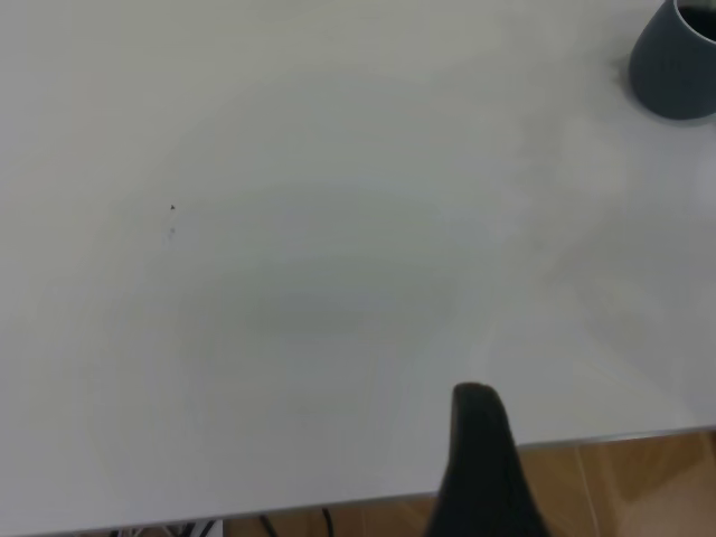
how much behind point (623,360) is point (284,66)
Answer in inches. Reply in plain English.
By about 3.9 in.
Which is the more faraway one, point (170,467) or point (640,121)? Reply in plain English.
I think point (640,121).
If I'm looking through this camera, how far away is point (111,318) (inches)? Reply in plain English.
Around 19.7 in.
